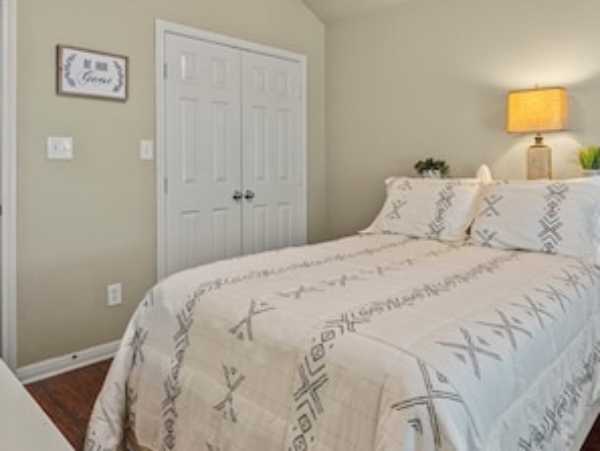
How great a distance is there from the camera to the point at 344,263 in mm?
2256

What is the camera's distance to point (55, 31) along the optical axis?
279cm

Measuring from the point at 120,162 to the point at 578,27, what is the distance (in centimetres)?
289

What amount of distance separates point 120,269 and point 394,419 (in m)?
2.40

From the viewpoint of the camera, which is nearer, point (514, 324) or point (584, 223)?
point (514, 324)

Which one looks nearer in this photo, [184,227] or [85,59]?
[85,59]

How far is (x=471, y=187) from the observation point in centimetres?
293

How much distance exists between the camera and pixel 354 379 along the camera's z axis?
132cm

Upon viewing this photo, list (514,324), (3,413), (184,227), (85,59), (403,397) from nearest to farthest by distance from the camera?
(3,413) < (403,397) < (514,324) < (85,59) < (184,227)

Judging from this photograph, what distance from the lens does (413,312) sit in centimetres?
156

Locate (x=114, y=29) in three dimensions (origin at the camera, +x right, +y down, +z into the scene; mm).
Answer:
(-1117, -1205, 2991)

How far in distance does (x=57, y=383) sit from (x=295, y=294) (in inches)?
70.8

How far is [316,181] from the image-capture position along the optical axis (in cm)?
437

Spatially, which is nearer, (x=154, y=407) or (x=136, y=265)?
(x=154, y=407)

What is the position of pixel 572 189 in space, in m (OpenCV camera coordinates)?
(1.40, -0.20, 2.46)

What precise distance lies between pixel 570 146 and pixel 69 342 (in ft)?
10.4

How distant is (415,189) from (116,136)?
1.88 m

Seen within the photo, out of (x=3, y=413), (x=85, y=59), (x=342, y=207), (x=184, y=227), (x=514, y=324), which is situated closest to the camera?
(x=3, y=413)

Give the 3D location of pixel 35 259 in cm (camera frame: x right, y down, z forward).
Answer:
(-142, 16, 287)

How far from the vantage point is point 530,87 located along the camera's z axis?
3.02 metres

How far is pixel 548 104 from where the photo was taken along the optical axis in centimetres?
274

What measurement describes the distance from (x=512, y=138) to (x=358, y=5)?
166 cm

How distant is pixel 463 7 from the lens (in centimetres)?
328
